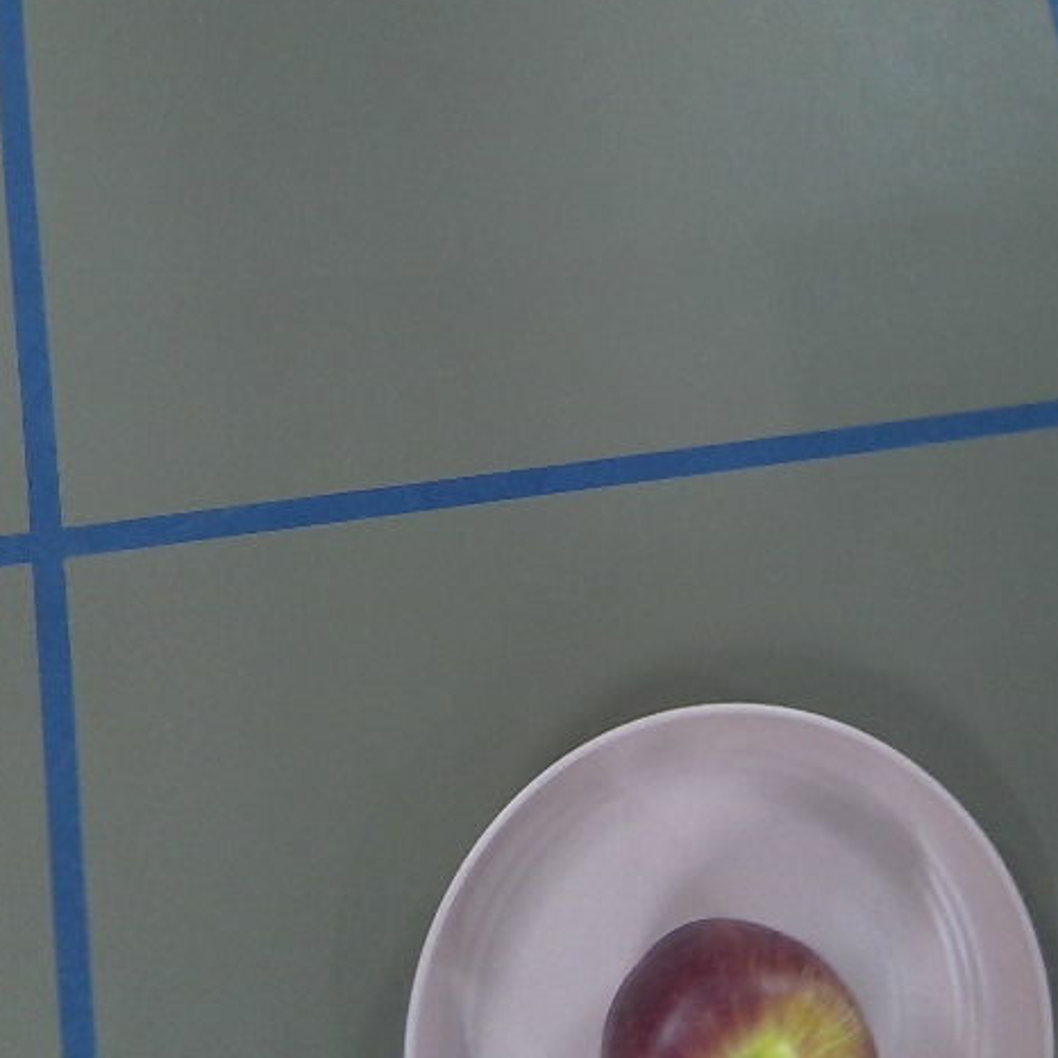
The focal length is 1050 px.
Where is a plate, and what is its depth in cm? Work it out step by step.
Location: (777, 818)
Edges: (452, 880), (1011, 880)
Span in the image = 1011 - 452 = 559 px
Real span ≈ 17.9 cm
Depth = focal length × real span / span in the image = 1050 × 17.9 / 559 = 33.6 cm
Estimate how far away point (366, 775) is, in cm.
35.0
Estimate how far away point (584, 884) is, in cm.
34.6
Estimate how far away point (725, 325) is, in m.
0.390
